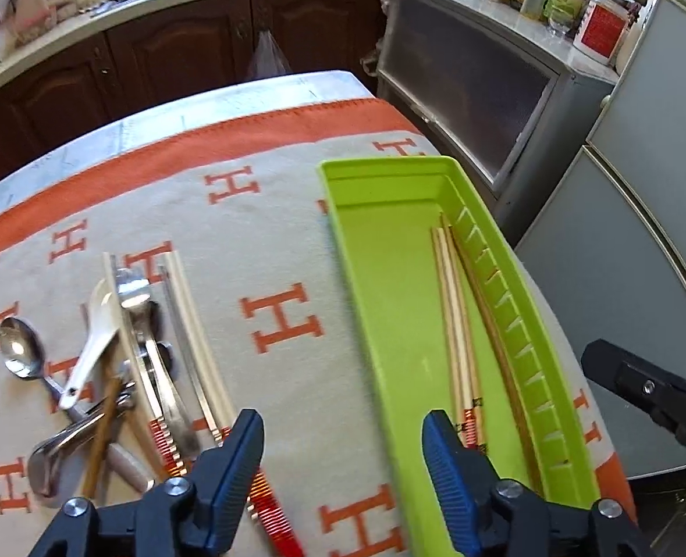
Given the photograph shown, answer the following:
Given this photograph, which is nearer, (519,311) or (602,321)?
(519,311)

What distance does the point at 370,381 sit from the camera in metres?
0.223

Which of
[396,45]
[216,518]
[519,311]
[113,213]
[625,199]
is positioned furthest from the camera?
[396,45]

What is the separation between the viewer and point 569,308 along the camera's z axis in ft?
1.955

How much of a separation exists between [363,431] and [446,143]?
0.751m

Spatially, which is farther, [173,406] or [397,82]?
[397,82]

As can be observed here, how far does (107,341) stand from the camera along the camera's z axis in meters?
0.211

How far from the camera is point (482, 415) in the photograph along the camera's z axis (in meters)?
0.207

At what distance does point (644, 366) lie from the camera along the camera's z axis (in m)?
0.103

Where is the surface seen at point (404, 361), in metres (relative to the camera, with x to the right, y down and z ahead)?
(0.041, 0.055, 0.231)

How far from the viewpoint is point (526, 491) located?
0.214 ft

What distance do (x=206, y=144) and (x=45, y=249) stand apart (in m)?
0.203

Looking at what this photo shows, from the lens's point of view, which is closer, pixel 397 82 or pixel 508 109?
pixel 508 109

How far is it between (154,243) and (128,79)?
76.7 centimetres

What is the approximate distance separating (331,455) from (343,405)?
1.29 inches

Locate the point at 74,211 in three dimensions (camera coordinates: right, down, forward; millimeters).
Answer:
(-280, -82, 295)

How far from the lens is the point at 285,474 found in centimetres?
18.7

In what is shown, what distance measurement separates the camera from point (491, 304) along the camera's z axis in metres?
0.252

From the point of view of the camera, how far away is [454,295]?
0.834ft

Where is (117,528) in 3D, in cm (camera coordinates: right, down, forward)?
(-5.2, 5.5, 5.5)

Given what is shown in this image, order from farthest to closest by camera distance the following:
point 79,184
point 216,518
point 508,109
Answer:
point 508,109 > point 79,184 > point 216,518

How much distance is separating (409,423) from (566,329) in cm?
57.6

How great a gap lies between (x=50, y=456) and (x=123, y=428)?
59 mm
